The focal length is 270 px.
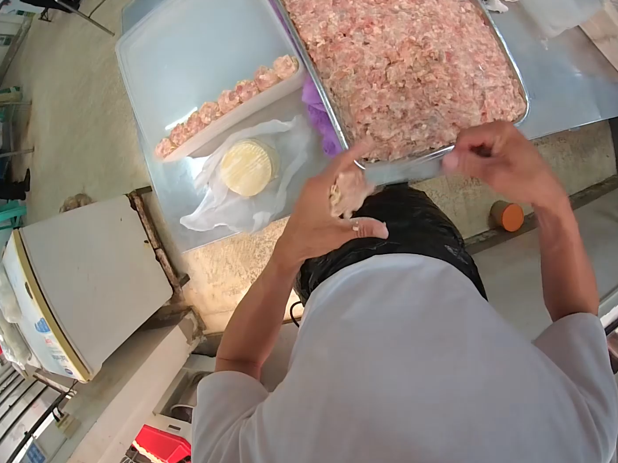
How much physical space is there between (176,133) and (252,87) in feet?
0.503

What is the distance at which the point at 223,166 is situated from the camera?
16.65 inches

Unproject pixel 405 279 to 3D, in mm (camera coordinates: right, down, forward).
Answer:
(118, 60, 313)

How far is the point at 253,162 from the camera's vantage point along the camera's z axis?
0.413 meters

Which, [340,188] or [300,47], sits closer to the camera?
[340,188]

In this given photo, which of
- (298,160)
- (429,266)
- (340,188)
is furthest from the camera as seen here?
(298,160)

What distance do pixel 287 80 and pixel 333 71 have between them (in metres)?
0.072

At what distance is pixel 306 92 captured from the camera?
393 millimetres

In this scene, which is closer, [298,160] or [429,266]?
[429,266]

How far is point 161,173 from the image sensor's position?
1.681ft

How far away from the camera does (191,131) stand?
1.292 feet

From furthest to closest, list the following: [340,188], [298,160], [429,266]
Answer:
1. [298,160]
2. [429,266]
3. [340,188]

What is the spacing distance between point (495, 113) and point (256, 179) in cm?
39.8

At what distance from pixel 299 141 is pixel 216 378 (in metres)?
0.378

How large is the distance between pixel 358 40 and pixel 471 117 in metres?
0.205

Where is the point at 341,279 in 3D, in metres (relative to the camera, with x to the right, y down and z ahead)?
(0.042, 0.065, 0.355)

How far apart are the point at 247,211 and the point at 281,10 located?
14.07 inches

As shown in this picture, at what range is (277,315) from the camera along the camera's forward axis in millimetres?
366

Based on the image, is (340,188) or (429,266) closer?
(340,188)

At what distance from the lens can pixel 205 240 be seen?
21.14 inches

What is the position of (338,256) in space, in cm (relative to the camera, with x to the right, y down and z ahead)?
(4.6, 4.0, 43.0)

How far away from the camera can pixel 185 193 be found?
517 mm

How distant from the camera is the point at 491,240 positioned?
109.7 centimetres
